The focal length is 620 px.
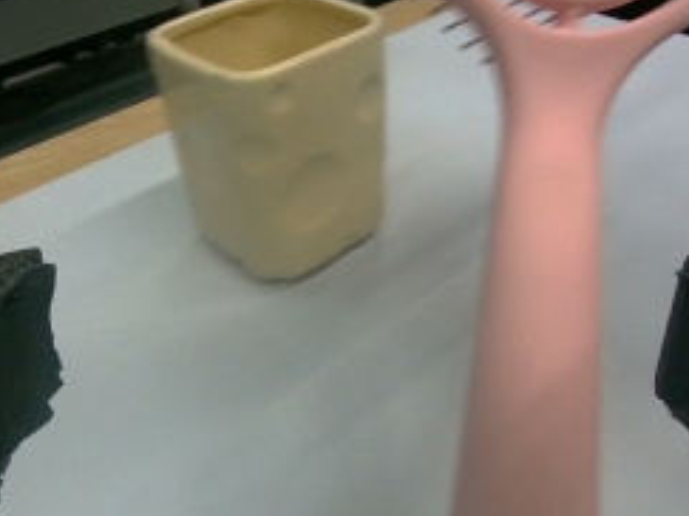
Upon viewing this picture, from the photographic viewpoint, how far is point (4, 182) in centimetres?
41.4

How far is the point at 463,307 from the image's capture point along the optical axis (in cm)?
28.4

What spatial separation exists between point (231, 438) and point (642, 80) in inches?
14.54

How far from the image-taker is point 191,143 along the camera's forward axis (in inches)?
10.65

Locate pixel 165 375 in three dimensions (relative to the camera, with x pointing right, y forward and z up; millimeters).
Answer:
(-77, 261, -51)

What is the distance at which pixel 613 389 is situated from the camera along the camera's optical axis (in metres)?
0.248

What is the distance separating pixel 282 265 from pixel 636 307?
0.520 ft

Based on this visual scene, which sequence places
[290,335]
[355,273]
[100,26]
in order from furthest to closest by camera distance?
1. [100,26]
2. [355,273]
3. [290,335]

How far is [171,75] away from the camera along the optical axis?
253mm

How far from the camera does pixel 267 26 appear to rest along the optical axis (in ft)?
0.987

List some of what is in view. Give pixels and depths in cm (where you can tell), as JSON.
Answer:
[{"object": "brush handle", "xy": [542, 338]}, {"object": "cream square cup", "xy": [287, 126], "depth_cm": 24.2}]

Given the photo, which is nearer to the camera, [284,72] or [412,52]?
[284,72]

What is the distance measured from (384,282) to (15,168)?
300mm

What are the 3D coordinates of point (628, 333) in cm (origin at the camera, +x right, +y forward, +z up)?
(11.9, 26.9, -3.2)

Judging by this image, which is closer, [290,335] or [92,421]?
[92,421]

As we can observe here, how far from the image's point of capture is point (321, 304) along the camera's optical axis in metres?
0.290

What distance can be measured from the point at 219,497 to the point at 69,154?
31.7cm

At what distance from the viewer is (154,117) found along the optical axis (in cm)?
47.9
